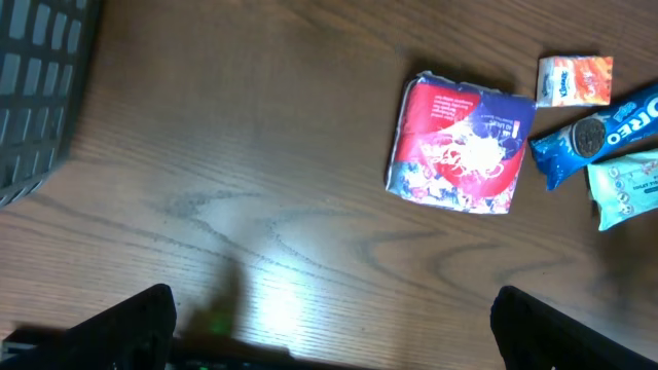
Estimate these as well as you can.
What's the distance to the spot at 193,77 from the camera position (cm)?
It's about 33.5 cm away.
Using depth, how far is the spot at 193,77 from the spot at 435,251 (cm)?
My estimate is 33.5 cm.
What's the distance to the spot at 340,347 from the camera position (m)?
It's 0.421 m away.
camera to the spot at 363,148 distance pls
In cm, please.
37.2 cm or so.
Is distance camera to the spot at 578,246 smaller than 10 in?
No.
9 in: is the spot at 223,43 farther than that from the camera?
Yes.
